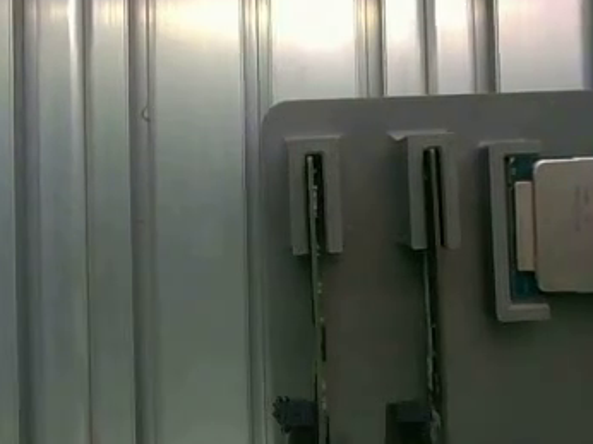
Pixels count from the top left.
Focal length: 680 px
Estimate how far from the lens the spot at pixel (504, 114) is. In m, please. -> 0.226 metres
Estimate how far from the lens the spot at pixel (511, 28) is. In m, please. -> 0.231 metres
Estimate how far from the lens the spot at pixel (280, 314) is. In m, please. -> 0.232 metres
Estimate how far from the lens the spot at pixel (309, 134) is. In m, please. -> 0.226 metres
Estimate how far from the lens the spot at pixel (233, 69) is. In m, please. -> 0.232 metres
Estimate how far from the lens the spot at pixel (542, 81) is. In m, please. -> 0.231 metres
